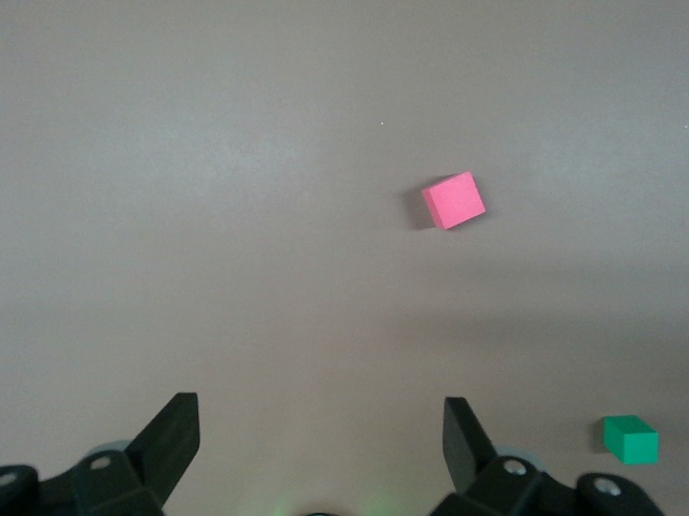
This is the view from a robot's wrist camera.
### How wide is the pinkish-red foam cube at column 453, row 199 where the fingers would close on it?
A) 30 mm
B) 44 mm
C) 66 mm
C

